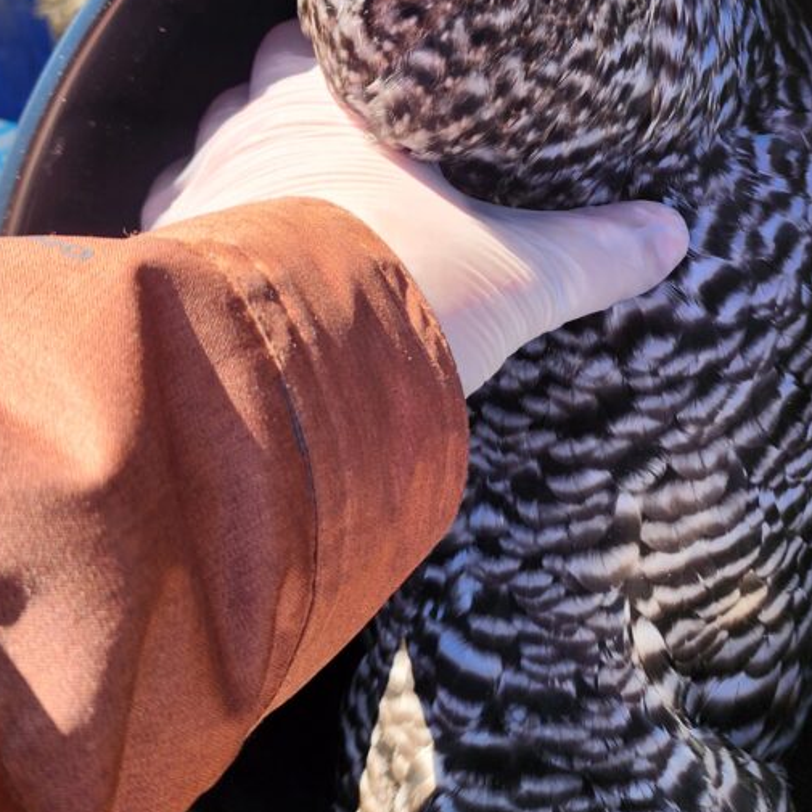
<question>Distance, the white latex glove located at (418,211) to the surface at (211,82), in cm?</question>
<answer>~12.1 cm</answer>
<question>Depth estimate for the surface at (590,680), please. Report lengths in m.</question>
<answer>It's 0.494 m away.</answer>
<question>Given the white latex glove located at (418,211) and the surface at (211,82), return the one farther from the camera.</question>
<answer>The surface at (211,82) is the farther one.</answer>
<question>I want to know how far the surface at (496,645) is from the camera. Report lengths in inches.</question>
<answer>That's 19.7 in.</answer>
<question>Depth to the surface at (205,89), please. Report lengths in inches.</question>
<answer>The surface at (205,89) sits about 21.3 in away.</answer>
